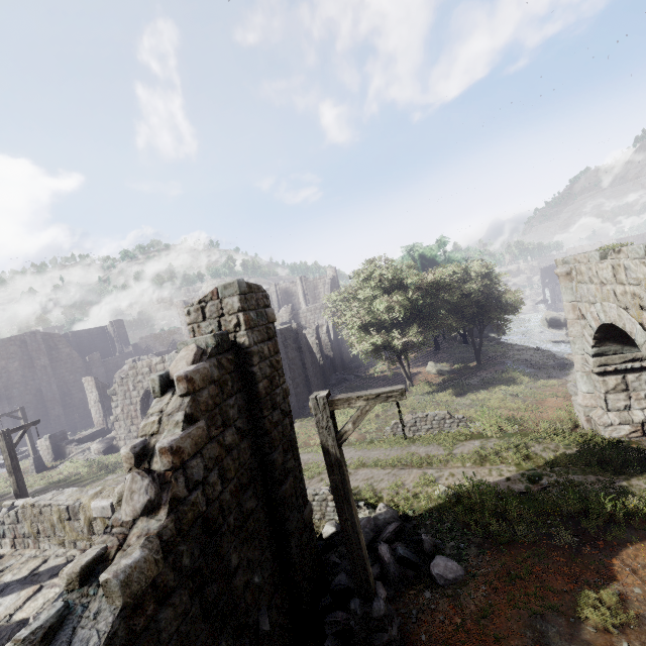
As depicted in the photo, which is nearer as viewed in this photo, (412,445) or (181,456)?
(181,456)

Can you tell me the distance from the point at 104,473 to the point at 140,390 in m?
5.41

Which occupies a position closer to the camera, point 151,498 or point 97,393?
point 151,498

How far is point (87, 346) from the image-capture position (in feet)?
159

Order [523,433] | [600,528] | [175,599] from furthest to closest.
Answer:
1. [523,433]
2. [600,528]
3. [175,599]

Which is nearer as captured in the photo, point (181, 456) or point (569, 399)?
point (181, 456)

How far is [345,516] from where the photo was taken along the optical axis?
17.5 ft

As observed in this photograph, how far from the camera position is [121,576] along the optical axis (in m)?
3.27

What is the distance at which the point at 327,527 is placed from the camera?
9.02 metres

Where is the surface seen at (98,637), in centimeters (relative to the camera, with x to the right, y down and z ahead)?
(-213, 298, 306)

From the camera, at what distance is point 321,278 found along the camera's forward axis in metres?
48.6

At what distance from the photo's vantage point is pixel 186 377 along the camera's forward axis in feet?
16.1

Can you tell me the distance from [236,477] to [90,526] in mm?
5927

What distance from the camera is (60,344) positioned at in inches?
1532

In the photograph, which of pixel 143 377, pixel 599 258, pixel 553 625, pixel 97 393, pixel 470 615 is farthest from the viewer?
pixel 97 393

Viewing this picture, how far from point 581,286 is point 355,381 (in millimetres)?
20684

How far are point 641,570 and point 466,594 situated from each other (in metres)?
3.20

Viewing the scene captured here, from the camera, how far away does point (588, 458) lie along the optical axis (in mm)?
9758

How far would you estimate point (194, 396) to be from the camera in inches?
196

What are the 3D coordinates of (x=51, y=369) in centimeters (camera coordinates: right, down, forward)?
(-3194, 553, 3806)

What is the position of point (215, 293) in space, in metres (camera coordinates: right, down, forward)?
(-2.15, -0.60, 6.46)

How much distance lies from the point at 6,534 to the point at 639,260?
18.0m

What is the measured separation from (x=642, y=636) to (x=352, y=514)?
15.7ft
